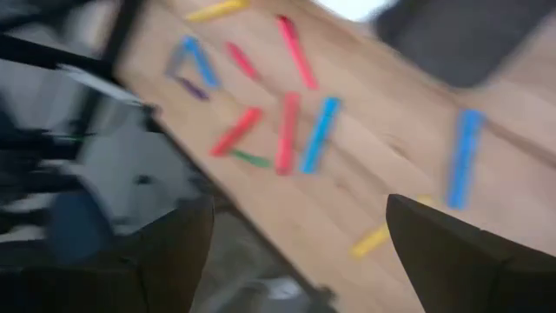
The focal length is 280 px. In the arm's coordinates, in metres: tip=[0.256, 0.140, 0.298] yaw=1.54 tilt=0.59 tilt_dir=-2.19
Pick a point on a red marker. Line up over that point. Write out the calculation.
Red marker: pixel (234, 134)
Spot straight below the gripper: (395, 163)
Gap right in the image ~ -0.262 m
Gap up in the image ~ 0.043 m
Image right, in the arm's axes = (cos(yaw), sin(yaw)) = (cos(1.54), sin(1.54)) = (0.031, 1.000)
Image up, in the arm's axes = (-sin(yaw), cos(yaw)) = (-1.000, 0.031)
Move = gap right * image right + gap up * image up = -0.262 * (0.031, 1.000) + 0.043 * (-1.000, 0.031) = (-0.051, -0.261) m
Goal = tip + move = (0.256, 0.140) + (-0.051, -0.261) = (0.205, -0.121) m
Distance to move = sqrt((-0.051)**2 + (-0.261)**2) = 0.266 m
Already lined up (within 0.02 m)? 0.266 >= 0.02, so no
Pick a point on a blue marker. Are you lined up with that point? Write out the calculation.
Blue marker: pixel (331, 105)
Spot straight below the gripper: (395, 163)
Gap right in the image ~ -0.092 m
Gap up in the image ~ 0.084 m
Image right, in the arm's axes = (cos(yaw), sin(yaw)) = (cos(1.54), sin(1.54)) = (0.031, 1.000)
Image up, in the arm's axes = (-sin(yaw), cos(yaw)) = (-1.000, 0.031)
Move = gap right * image right + gap up * image up = -0.092 * (0.031, 1.000) + 0.084 * (-1.000, 0.031) = (-0.087, -0.089) m
Goal = tip + move = (0.256, 0.140) + (-0.087, -0.089) = (0.169, 0.051) m
Distance to move = sqrt((-0.087)**2 + (-0.089)**2) = 0.124 m
Lined up (within 0.02 m)? 0.124 >= 0.02, so no
